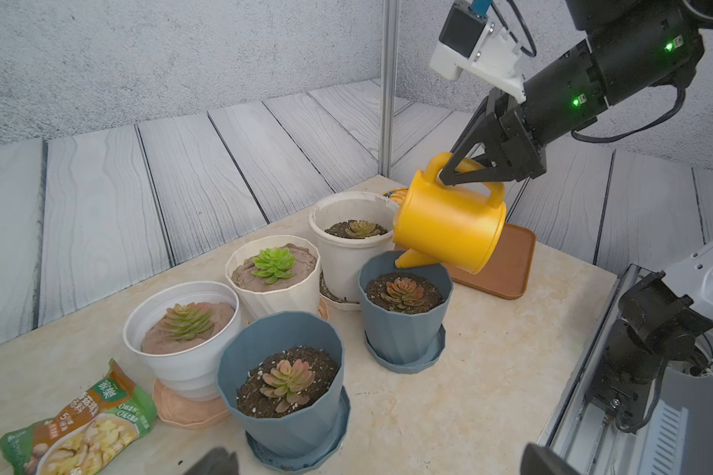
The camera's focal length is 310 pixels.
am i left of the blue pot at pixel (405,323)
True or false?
true
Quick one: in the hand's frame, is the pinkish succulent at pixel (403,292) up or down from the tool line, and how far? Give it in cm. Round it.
down: 13 cm
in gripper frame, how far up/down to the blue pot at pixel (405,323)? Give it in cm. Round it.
down: 14 cm
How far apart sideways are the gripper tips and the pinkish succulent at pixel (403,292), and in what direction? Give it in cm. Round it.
right: 5 cm
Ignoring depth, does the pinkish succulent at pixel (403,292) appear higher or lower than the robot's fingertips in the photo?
higher
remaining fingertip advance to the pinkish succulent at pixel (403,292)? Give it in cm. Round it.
approx. 33 cm
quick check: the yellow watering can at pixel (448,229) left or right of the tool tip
right
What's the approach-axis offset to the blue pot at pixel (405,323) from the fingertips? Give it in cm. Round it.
approx. 27 cm
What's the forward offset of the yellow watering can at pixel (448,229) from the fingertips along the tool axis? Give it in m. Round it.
approx. 0.29 m
